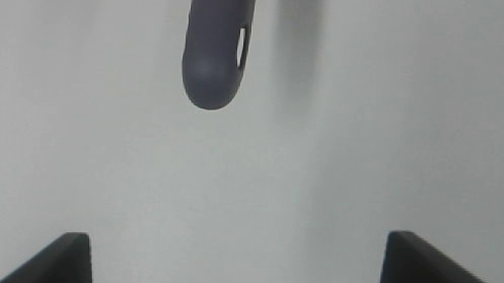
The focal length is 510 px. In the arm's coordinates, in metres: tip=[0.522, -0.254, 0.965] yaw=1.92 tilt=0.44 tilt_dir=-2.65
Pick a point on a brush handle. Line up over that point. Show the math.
Brush handle: pixel (222, 6)
Going straight down, the gripper lands at: (249, 206)
Error right in the picture ≈ -0.012 m
Error up in the picture ≈ 0.097 m
Picture right, in the arm's axes = (cos(yaw), sin(yaw)) = (cos(1.92), sin(1.92)) = (-0.342, 0.940)
Picture up, in the arm's axes = (-sin(yaw), cos(yaw)) = (-0.940, -0.342)
Move = error right · picture right + error up · picture up = -0.012 · (-0.342, 0.940) + 0.097 · (-0.940, -0.342) = (-0.087, -0.044) m
New position = tip + move = (0.522, -0.254) + (-0.087, -0.044) = (0.435, -0.298) m
Distance to move = √((-0.087)² + (-0.044)²) = 0.097 m
Lined up already (within 0.02 m)? 0.097 ≥ 0.02, so no
